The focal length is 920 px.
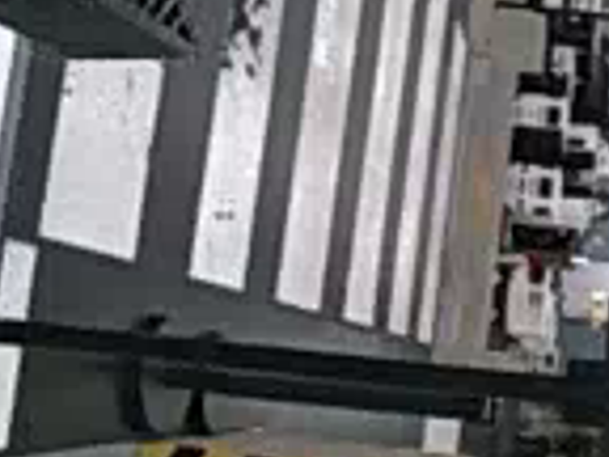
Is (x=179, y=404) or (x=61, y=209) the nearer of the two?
(x=61, y=209)

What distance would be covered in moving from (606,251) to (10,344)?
8539 mm

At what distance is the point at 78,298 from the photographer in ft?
7.204

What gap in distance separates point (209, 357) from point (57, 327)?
0.286 metres

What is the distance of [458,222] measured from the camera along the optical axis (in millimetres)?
7239

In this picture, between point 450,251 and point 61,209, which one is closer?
point 61,209

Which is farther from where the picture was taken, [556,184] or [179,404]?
[556,184]

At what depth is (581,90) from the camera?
29.895 ft

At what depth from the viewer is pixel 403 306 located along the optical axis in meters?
5.543

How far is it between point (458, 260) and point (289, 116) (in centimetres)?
401.8

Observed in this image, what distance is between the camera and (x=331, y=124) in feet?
12.626

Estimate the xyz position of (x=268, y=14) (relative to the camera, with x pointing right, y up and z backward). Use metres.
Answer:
(-0.093, 0.676, -3.096)

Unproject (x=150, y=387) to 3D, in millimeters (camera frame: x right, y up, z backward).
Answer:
(-382, -415, -2514)

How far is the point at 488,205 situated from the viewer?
737.3 centimetres

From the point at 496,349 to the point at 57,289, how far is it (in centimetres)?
749.8

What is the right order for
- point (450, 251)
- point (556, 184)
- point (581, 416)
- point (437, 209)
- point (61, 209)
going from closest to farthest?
point (581, 416)
point (61, 209)
point (437, 209)
point (450, 251)
point (556, 184)

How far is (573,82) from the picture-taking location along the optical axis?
8984mm

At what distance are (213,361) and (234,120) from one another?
1.350 m

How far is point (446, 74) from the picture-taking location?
6119 mm

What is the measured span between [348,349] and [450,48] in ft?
8.436

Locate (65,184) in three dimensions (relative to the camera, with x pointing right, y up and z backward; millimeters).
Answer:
(-479, 87, -2113)

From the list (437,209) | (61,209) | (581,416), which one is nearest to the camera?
(581,416)

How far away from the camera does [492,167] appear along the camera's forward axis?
741.0 centimetres
